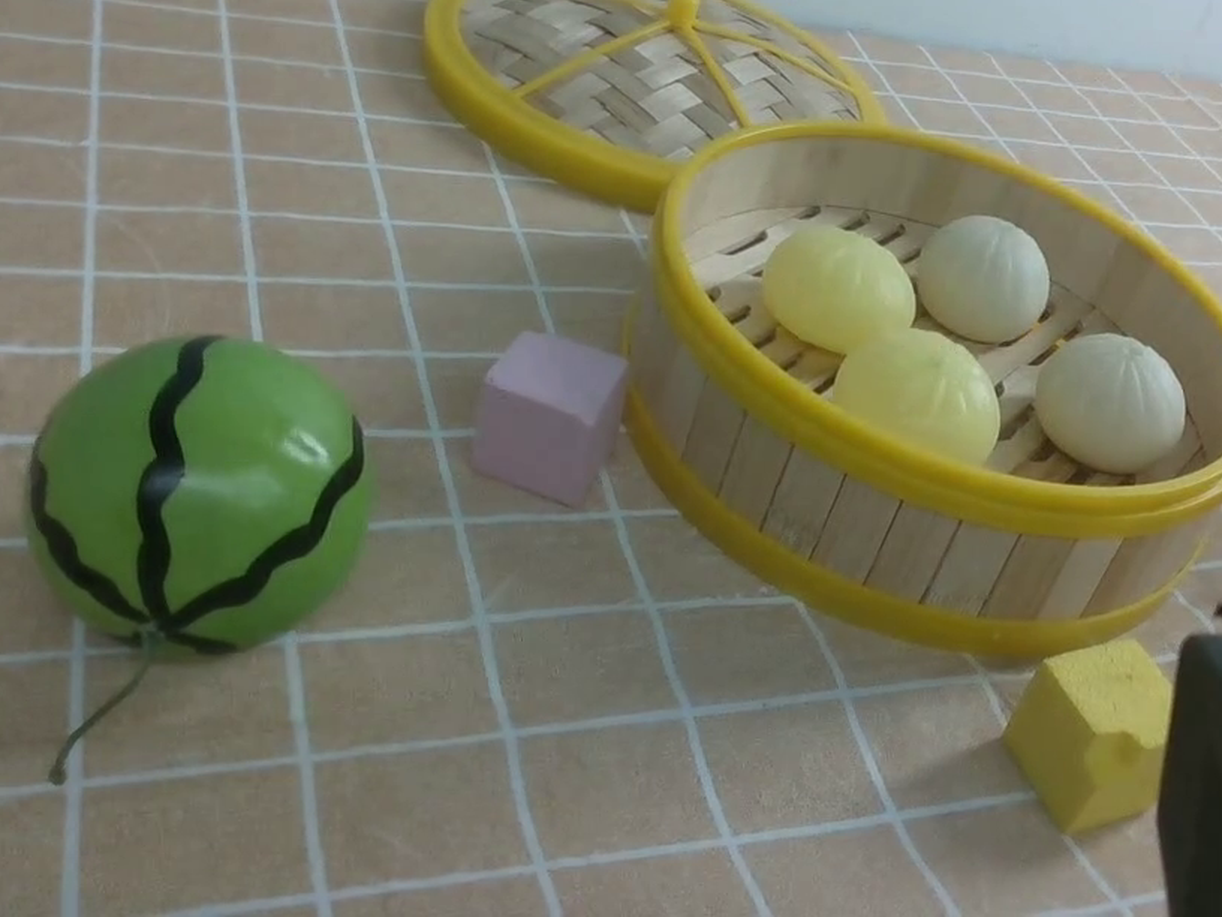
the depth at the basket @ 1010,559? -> 39 centimeters
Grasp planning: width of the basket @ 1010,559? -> 19 centimeters
